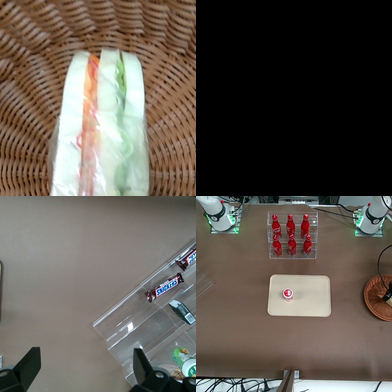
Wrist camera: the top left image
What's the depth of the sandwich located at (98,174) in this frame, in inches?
5.1 inches

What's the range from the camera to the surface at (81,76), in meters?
0.166 meters

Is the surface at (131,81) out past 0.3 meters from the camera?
No

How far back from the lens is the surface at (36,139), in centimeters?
22.8 centimeters

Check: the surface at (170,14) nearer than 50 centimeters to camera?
Yes

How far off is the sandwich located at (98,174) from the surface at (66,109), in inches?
1.6 inches

